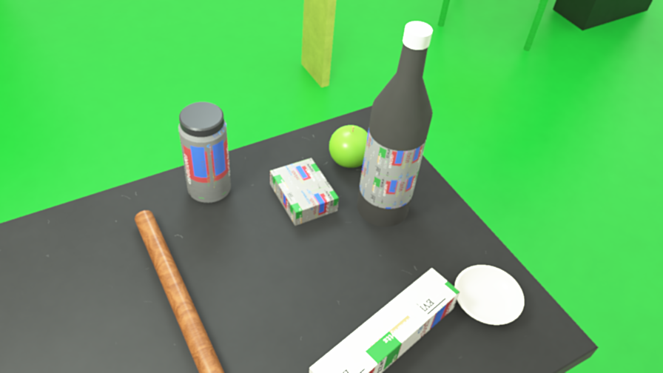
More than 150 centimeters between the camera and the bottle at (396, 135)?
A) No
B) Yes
A)
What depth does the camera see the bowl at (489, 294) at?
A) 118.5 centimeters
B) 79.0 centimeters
B)
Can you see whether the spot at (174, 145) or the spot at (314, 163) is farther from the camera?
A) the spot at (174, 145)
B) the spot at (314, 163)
A)
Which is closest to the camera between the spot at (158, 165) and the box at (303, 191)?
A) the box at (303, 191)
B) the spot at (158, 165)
A)
